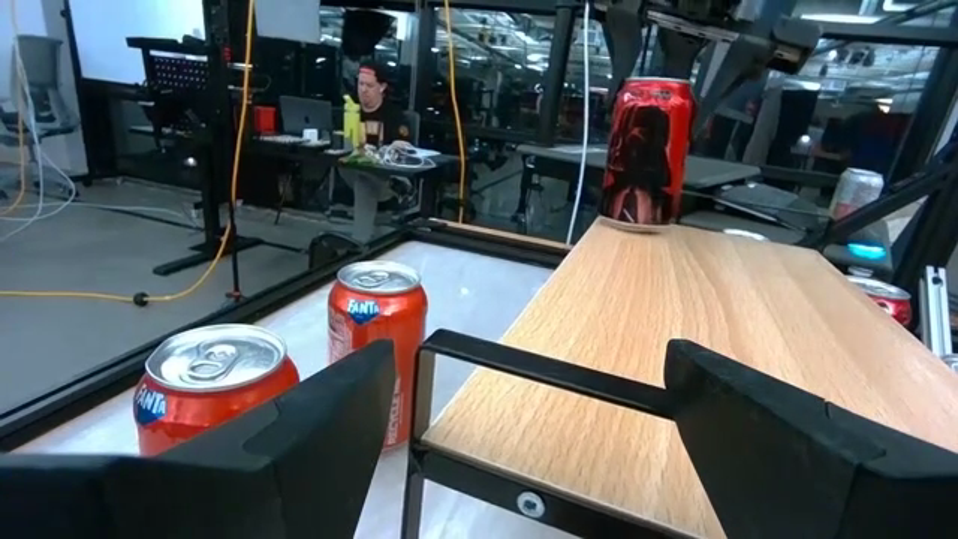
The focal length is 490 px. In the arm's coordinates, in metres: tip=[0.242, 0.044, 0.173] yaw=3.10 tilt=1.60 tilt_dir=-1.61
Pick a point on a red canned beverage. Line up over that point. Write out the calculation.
Red canned beverage: pixel (653, 111)
Spot straight below the gripper: (503, 493)
Error right in the picture ~ 0.115 m
Error up in the picture ~ 0.303 m
Picture right, in the arm's axes = (cos(yaw), sin(yaw)) = (cos(3.10), sin(3.10)) = (-0.999, 0.042)
Picture up, in the arm's axes = (-sin(yaw), cos(yaw)) = (-0.042, -0.999)
Move = error right * picture right + error up * picture up = 0.115 * (-0.999, 0.042) + 0.303 * (-0.042, -0.999) = (-0.128, -0.298) m
Goal = tip + move = (0.242, 0.044) + (-0.128, -0.298) = (0.114, -0.254) m
Distance to move = sqrt((-0.128)**2 + (-0.298)**2) = 0.324 m
Lined up already (within 0.02 m)? 0.324 >= 0.02, so no
